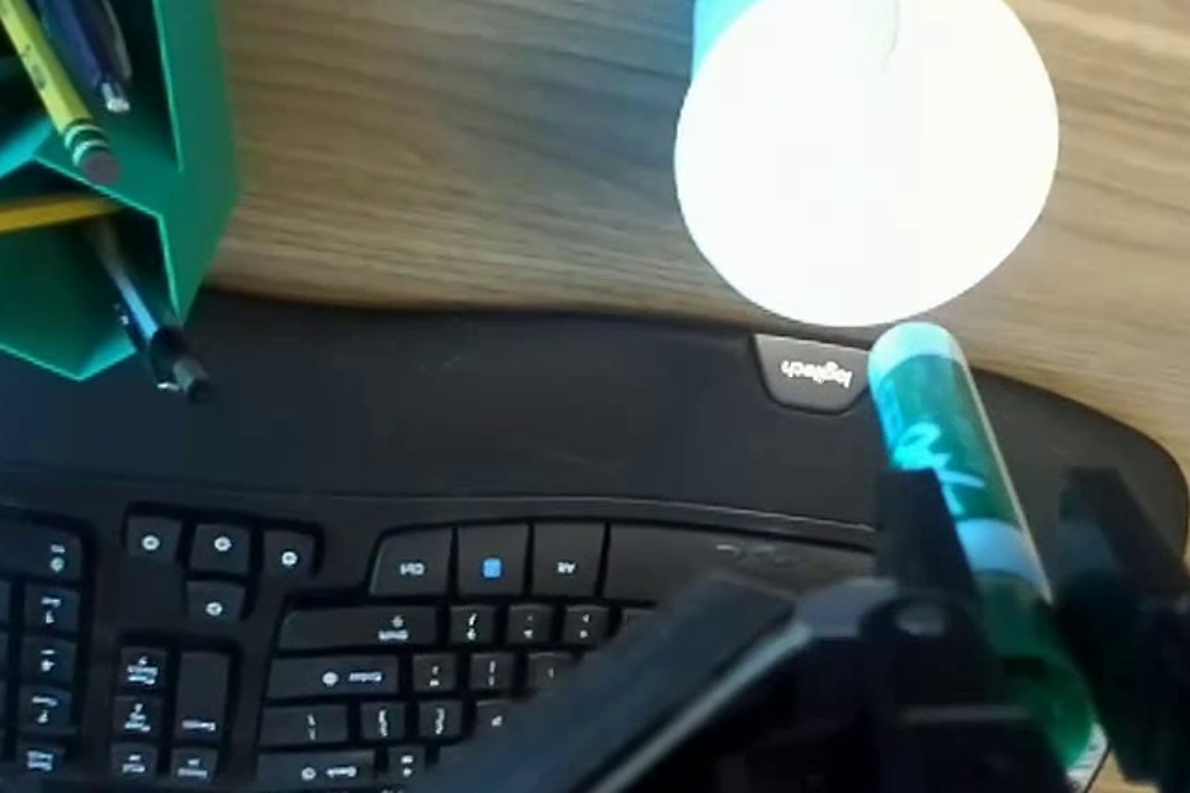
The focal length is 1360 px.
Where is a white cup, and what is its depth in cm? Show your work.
Position in the image: (869, 145)
Endpoints: (683, 103), (1059, 157)
Span in the image = √((1059 − 683)² + (157 − 103)²) = 380 px
True span ≈ 8.8 cm
Distance = focal length × true span / span in the image = 1360 × 8.8 / 380 = 31.5 cm
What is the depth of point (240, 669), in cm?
43.9
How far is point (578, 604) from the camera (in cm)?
45.2
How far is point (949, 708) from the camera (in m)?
0.11
